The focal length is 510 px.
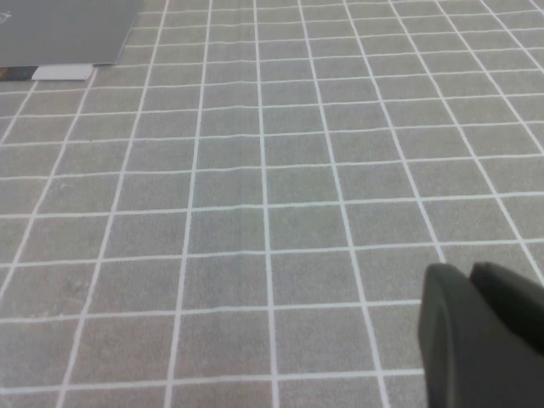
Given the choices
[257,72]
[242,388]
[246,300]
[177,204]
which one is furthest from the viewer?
[257,72]

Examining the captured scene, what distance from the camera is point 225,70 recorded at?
453 mm

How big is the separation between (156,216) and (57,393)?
0.119 meters

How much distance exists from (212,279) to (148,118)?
17.6 cm

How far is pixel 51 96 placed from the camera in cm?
43.1

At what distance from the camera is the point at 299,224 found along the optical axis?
1.003 feet

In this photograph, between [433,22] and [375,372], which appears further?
[433,22]

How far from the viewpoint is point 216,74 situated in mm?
450

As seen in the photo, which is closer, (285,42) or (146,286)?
(146,286)

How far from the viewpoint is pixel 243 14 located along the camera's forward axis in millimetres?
537

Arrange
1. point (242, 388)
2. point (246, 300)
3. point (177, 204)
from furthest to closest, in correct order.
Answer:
point (177, 204) > point (246, 300) > point (242, 388)

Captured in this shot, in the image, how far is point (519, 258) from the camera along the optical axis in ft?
0.908

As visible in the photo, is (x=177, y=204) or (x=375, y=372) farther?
(x=177, y=204)

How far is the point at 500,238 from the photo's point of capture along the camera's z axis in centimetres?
28.9

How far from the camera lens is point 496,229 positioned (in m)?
0.294

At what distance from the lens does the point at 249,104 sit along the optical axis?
0.409 m

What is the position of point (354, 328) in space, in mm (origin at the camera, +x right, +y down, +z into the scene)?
(43, 58, 249)

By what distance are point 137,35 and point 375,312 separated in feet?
1.261

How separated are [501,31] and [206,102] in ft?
0.935

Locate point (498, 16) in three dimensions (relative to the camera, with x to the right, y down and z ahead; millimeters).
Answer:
(227, -189, 505)

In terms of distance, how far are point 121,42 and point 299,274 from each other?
0.328 meters

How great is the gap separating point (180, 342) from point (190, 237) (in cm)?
7.3

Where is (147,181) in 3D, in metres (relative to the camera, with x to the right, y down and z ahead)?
(-0.078, -0.019, 0.343)
